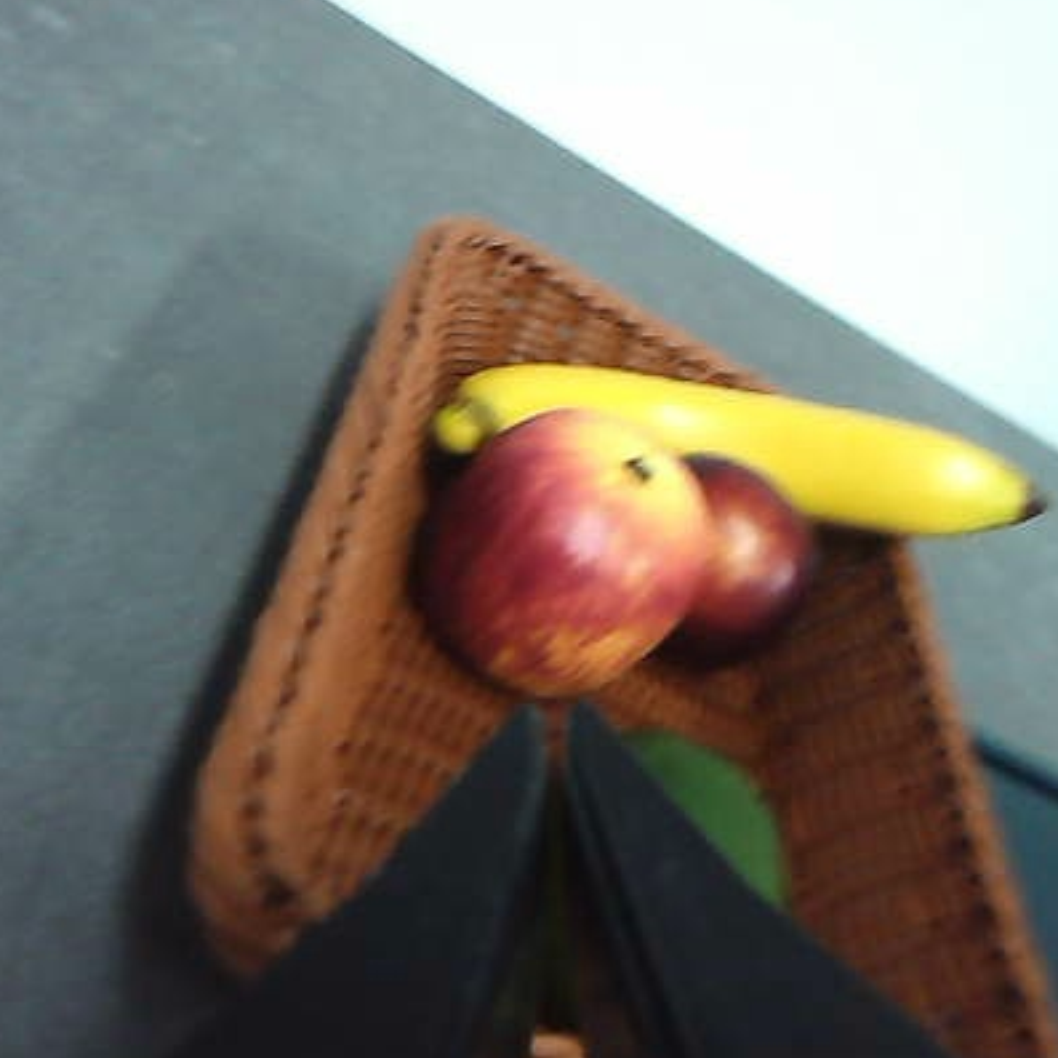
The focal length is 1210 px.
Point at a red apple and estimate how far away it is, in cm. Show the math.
Pixel: (563, 555)
Edge pixels: (482, 670), (644, 436)
Size in the image = √((644 - 482)² + (670 - 436)²) = 285 px
Actual size ≈ 7.5 cm
Distance from the camera = focal length × actual size / size in the image = 1210 × 7.5 / 285 = 31.8 cm
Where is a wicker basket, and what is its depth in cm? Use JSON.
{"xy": [355, 766], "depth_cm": 28.2}
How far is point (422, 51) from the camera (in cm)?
68.0
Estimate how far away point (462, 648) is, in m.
0.318
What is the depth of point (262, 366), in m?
0.386
